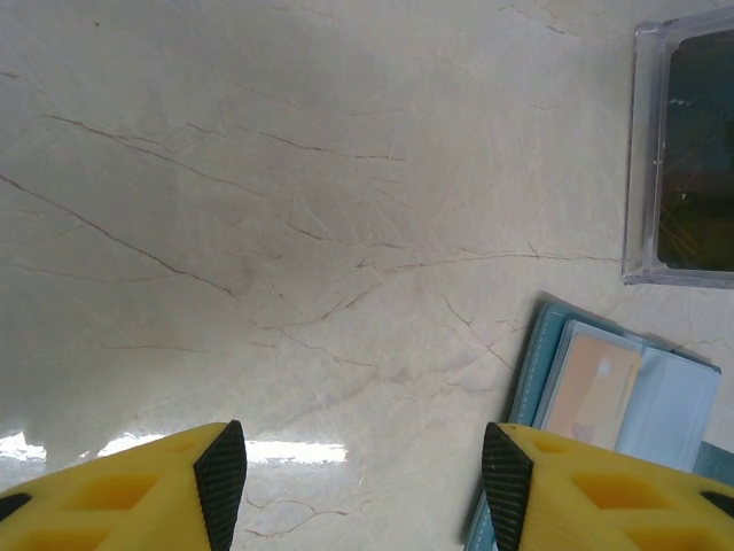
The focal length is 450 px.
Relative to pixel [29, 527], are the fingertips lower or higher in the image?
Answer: higher
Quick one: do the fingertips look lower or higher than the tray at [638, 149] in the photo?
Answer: lower
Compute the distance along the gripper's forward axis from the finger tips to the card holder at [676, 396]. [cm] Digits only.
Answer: 10.3
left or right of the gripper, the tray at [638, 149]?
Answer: right
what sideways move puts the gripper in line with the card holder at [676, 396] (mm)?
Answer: right: 155
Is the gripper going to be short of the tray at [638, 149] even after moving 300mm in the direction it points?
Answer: no
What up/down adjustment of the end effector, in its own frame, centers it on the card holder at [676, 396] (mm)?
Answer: down: 77
